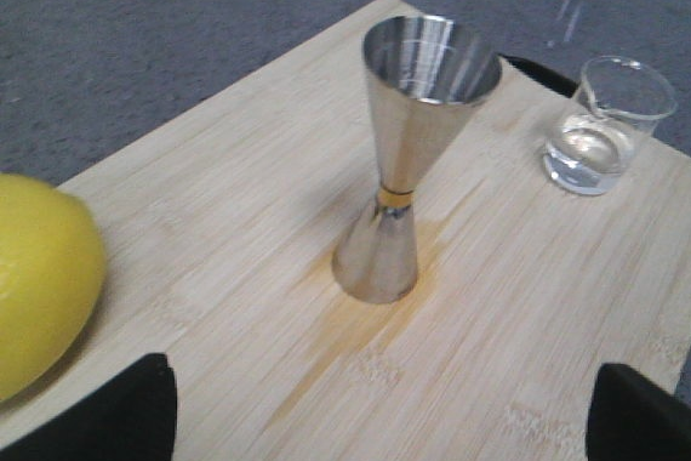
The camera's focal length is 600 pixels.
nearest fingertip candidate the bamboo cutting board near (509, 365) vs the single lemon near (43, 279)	the single lemon
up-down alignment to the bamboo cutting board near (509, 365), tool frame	72 mm down
